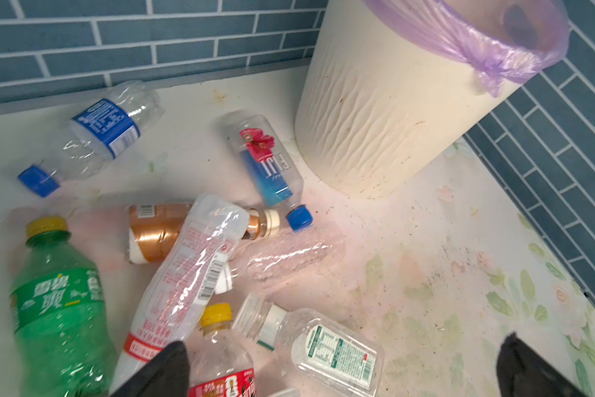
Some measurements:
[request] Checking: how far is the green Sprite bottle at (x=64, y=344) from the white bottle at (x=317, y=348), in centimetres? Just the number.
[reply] 21.7
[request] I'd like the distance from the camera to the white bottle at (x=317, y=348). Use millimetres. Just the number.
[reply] 327
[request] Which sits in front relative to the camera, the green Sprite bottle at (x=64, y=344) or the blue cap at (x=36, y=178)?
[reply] green Sprite bottle
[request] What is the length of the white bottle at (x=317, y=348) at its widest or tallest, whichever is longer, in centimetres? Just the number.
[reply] 16.3
